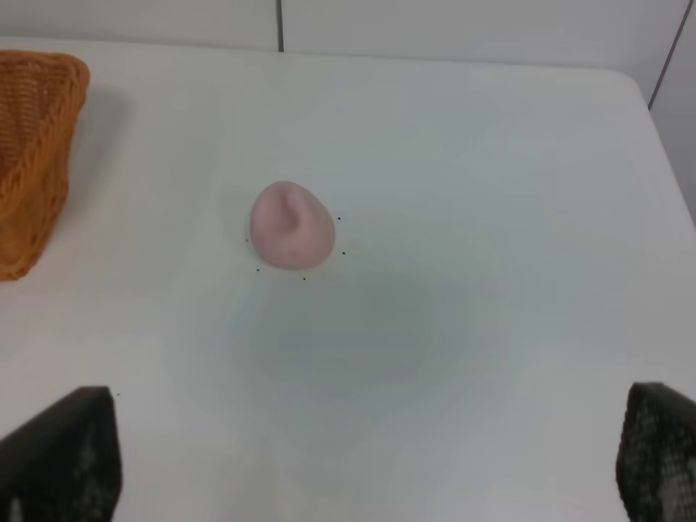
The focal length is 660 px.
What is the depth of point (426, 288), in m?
0.484
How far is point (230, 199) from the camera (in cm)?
54.4
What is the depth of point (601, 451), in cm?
11.1
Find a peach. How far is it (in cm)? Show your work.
Position in the image: (291, 225)
Edge pixels: (253, 208), (331, 248)
Size in the image = sqrt((331 - 253)^2 + (248 - 208)^2) = 88 px
Real size: about 6.6 cm
Distance = focal length * real size / size in the image = 660 * 6.6 / 88 = 49.5 cm
